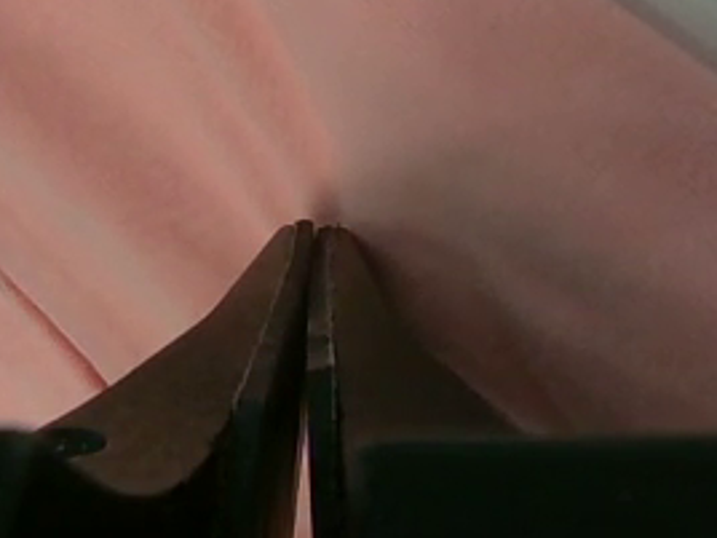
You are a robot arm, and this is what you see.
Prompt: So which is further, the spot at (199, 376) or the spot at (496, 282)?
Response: It's the spot at (496, 282).

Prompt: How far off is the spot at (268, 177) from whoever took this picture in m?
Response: Maybe 0.15 meters.

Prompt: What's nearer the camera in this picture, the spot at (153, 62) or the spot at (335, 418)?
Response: I'd say the spot at (335, 418).

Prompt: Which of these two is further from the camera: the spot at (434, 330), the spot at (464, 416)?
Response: It's the spot at (434, 330).

